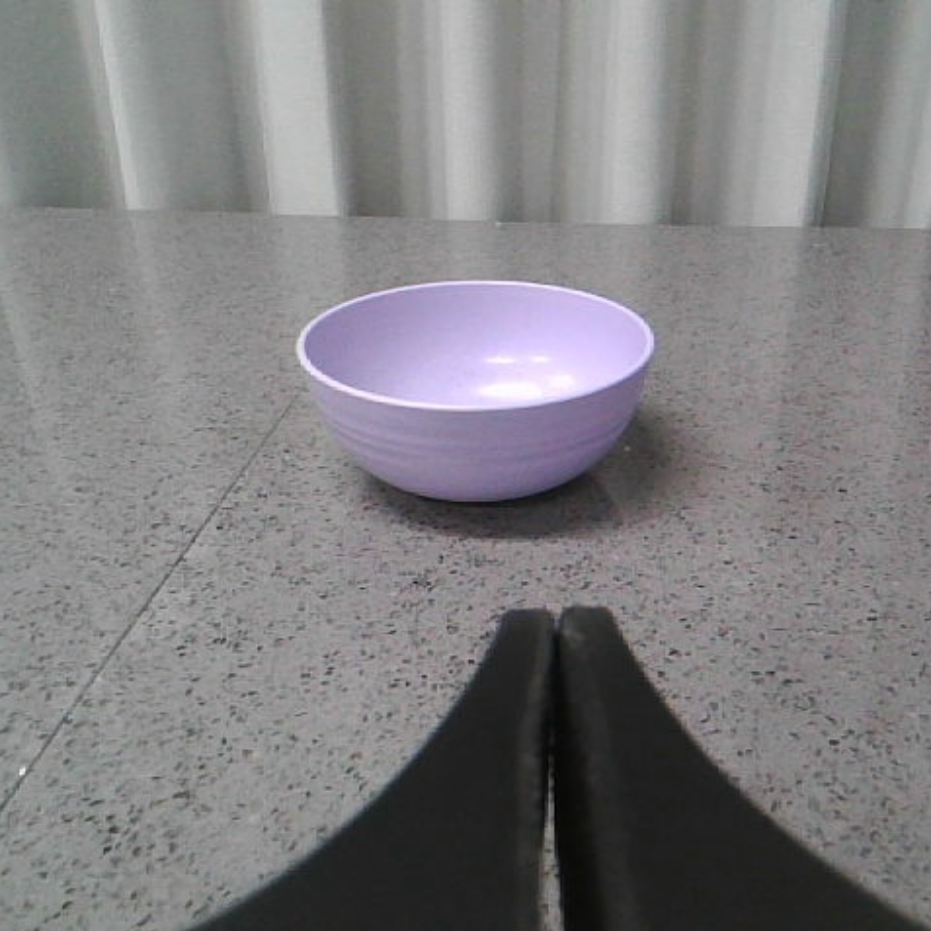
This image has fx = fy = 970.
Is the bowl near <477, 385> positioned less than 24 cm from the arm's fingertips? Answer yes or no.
No
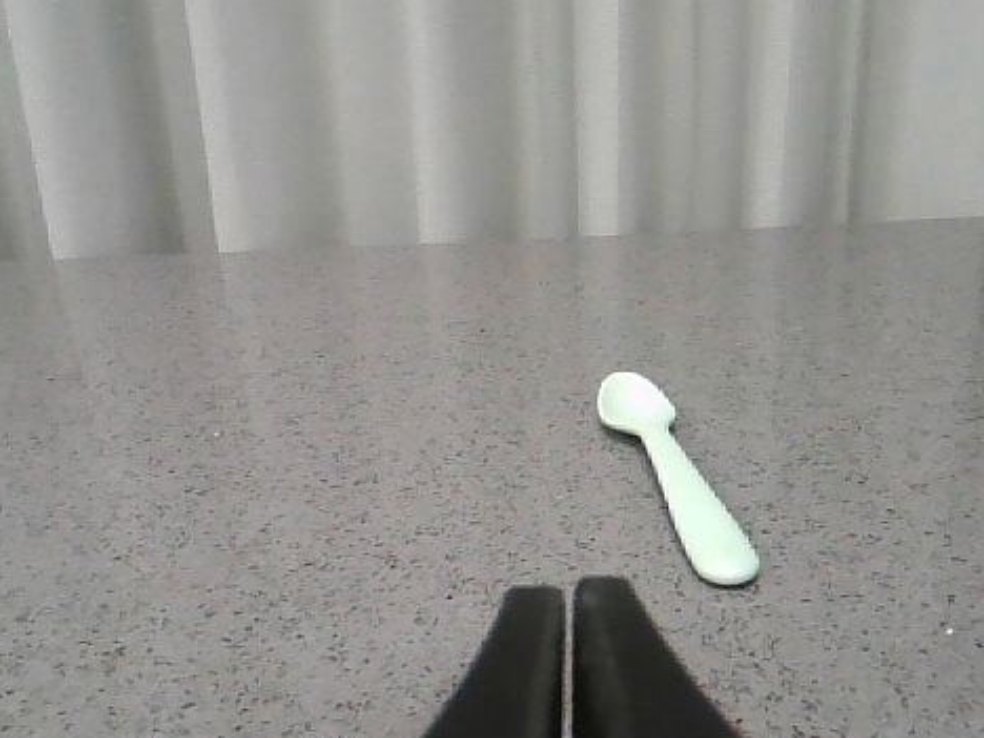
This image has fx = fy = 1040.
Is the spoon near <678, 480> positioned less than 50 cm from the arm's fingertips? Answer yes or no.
Yes
